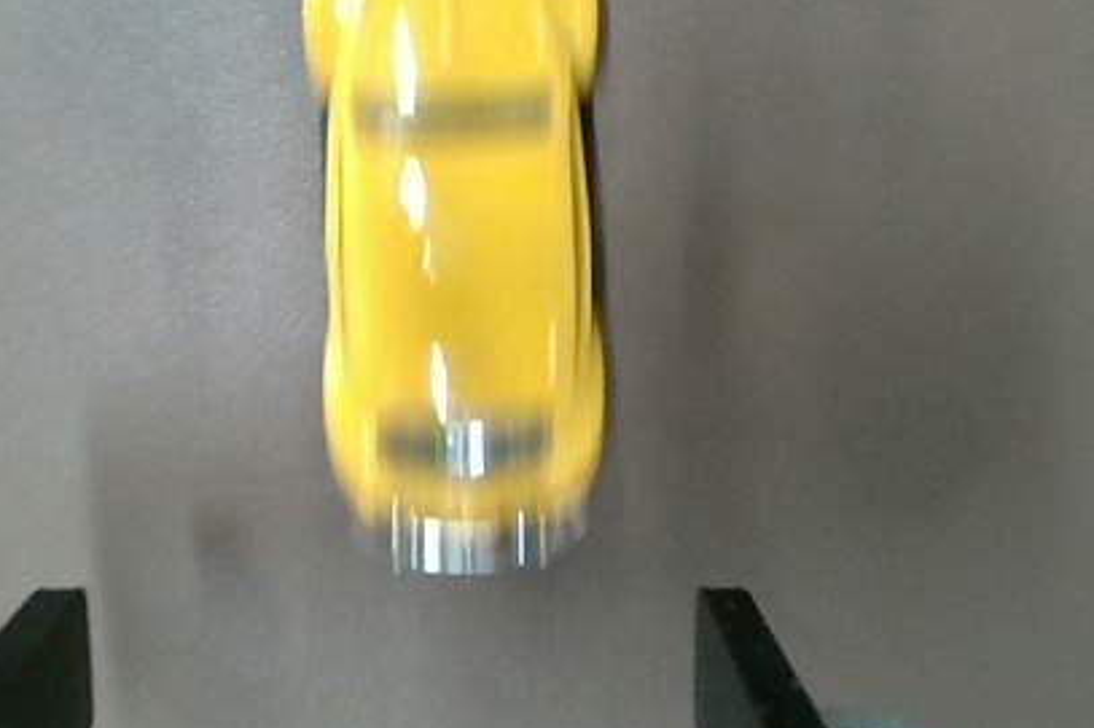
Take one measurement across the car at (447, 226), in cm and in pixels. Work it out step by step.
Physical span: about 4.0 cm
Endpoints: (326, 228), (595, 225)
Span in pixels = sqrt((595 - 326)^2 + (228 - 225)^2) = 269 px
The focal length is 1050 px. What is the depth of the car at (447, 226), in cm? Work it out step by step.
Depth = focal length * physical span / span in pixels = 1050 * 4.0 / 269 = 15.6 cm
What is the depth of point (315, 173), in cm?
17.8
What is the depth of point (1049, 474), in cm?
18.1
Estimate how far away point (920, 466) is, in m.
0.181
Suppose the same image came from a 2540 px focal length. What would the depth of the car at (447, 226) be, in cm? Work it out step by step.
Depth = focal length * physical span / span in pixels = 2540 * 4.0 / 269 = 37.8 cm
